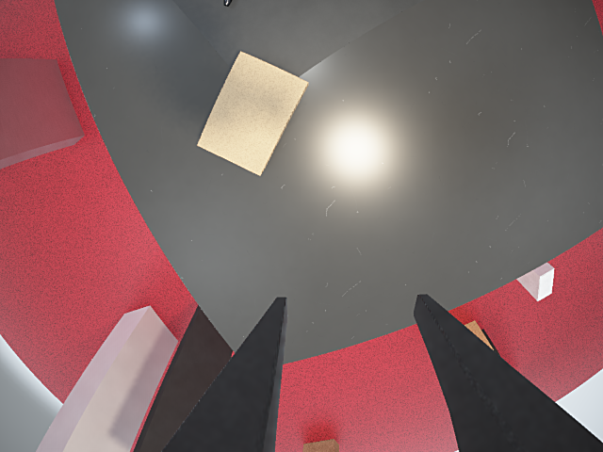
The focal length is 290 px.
Operator: The spot at pixel (164, 41) is how far from the box seen at (252, 113)?
Robot: ~7.7 inches
Operator: Tell me how far into the scene the spot at pixel (507, 239) sits, measured from the camera.
Robot: ~18.1 inches
Operator: So which is further, the spot at pixel (594, 178) or the box seen at (252, 113)?
Robot: the spot at pixel (594, 178)
Operator: How much farther from the viewer is the spot at pixel (385, 203) than the spot at pixel (249, 113)?
Robot: ~3.7 inches
Operator: What is the direct line distance between the spot at pixel (594, 178) and the spot at pixel (385, 203)?
Robot: ~20.2 inches
